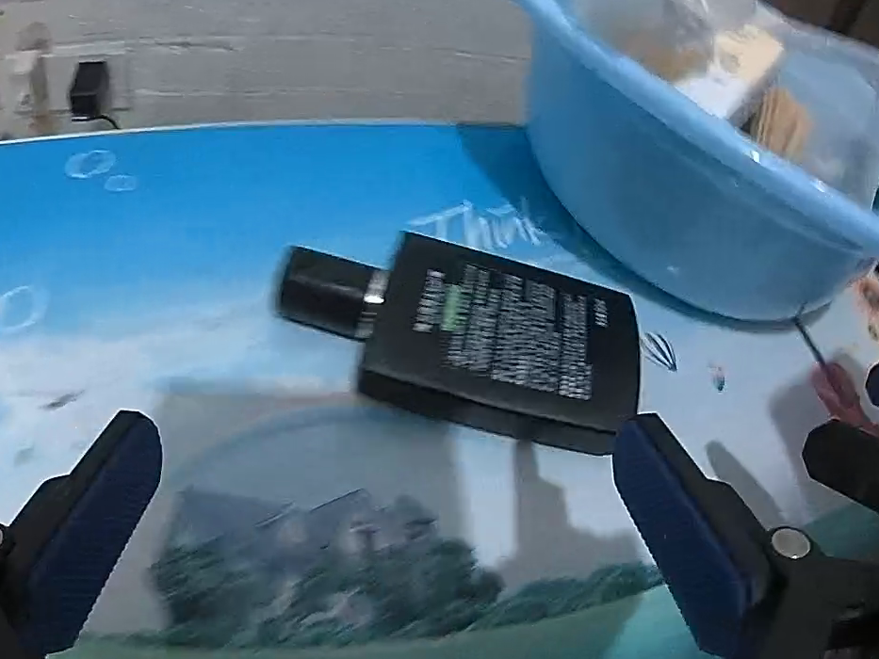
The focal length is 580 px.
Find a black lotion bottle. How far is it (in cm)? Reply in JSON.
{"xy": [477, 339], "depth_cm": 17.1}
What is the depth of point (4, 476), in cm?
13.5
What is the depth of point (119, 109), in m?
0.693
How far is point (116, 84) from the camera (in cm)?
66.2
